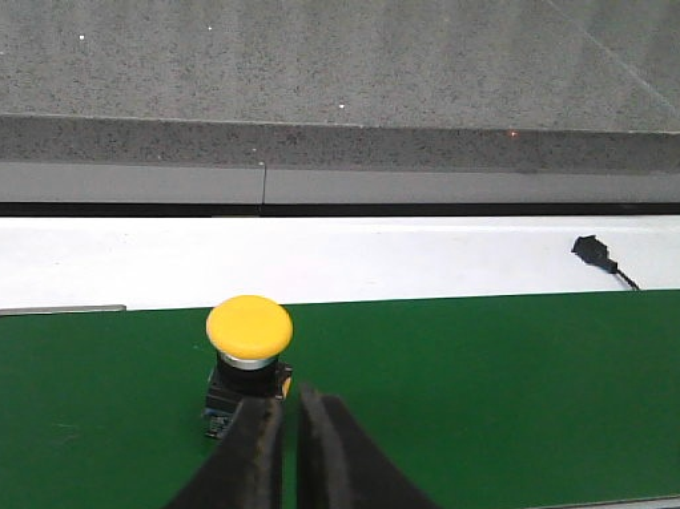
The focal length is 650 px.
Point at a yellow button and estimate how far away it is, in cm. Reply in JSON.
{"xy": [249, 326], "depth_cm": 29.1}
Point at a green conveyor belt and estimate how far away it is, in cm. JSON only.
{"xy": [539, 399], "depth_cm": 36.6}
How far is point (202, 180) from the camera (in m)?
0.559
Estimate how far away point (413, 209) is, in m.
0.610
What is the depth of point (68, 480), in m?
0.305
